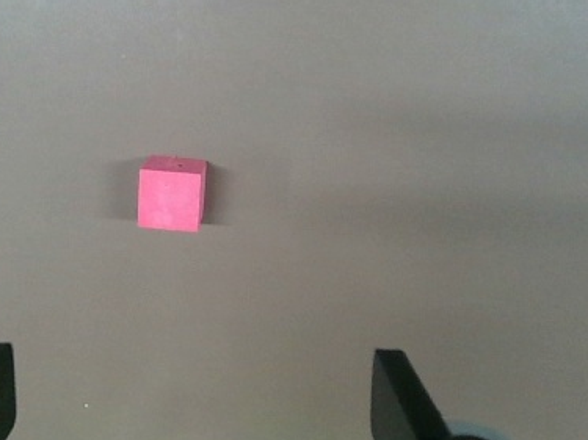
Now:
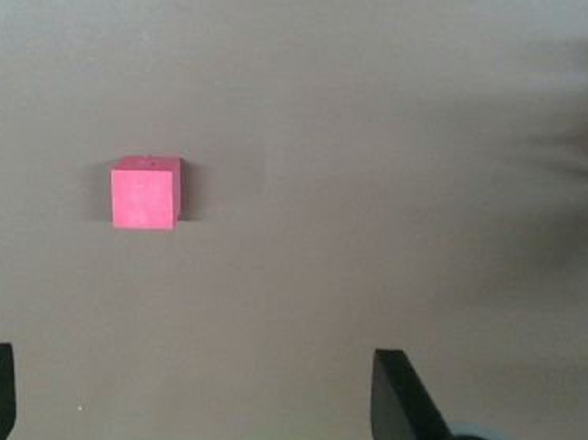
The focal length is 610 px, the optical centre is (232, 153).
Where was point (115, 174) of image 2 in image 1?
[143, 174]
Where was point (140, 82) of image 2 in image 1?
[172, 82]
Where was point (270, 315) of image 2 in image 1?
[285, 323]
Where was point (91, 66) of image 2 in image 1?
[124, 63]
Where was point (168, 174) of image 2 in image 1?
[197, 177]
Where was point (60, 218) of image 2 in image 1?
[81, 213]
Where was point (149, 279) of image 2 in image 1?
[166, 280]
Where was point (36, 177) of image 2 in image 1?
[60, 171]
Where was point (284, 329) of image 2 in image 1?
[298, 338]
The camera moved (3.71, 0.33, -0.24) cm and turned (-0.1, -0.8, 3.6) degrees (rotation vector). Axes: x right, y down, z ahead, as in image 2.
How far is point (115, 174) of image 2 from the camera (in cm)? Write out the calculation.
Same point in image 1: (143, 174)
Lens distortion: small
With the camera's turn undone = (143, 174) rotated by (0.1, 0.8, -3.6) degrees = (153, 178)
Parallax in x = 153 - 115 = 38 px
Pixels from centre = 153 - 232 = -79 px
Depth = (focal length * move right - pixels from centre * move ahead) / parallax = (610 * 3.71 - (-79) * (-0.24)) / 38 = (2263.1 - 18.96) / 38 = 2244.14 / 38 = 59.1 cm
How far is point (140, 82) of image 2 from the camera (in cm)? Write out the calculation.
Same point in image 1: (172, 82)
Lens distortion: small
With the camera's turn undone = (172, 82) rotated by (0.1, 0.8, -3.6) degrees = (176, 85)
Parallax in x = 176 - 140 = 36 px
Pixels from centre = 176 - 232 = -56 px
Depth = (focal length * move right - pixels from centre * move ahead) / parallax = (610 * 3.71 - (-56) * (-0.24)) / 36 = (2263.1 - 13.44) / 36 = 2249.66 / 36 = 62.5 cm
